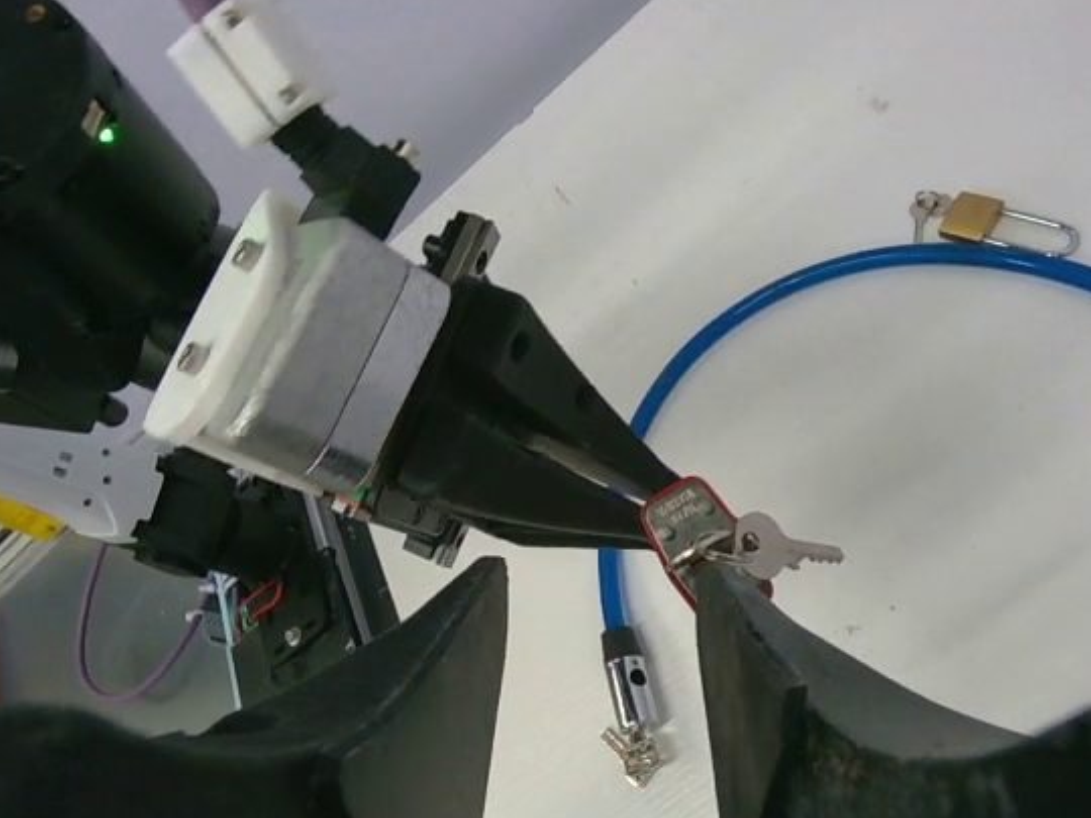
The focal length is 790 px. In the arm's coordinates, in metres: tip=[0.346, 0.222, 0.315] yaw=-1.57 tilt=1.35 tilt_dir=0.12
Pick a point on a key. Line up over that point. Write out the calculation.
Key: at (762, 544)
Where the gripper would land: (906, 747)
Gap right in the image ≈ 0.021 m, after correcting for the viewing angle (in raw pixels, the point is left of the landing spot)
Gap up in the image ≈ 0.012 m
Image right, in the arm's axes = (cos(yaw), sin(yaw)) = (cos(-1.57), sin(-1.57)) = (0.001, -1.000)
Image up, in the arm's axes = (-sin(yaw), cos(yaw)) = (1.000, 0.001)
Move = gap right × image right + gap up × image up = 0.021 × (0.001, -1.000) + 0.012 × (1.000, 0.001) = (0.012, -0.021) m
New position = tip + move = (0.346, 0.222) + (0.012, -0.021) = (0.358, 0.201) m
Distance to move = √(0.012² + (-0.021)²) = 0.024 m
Lined up to begin with (within 0.02 m)? 0.024 ≥ 0.02, so no
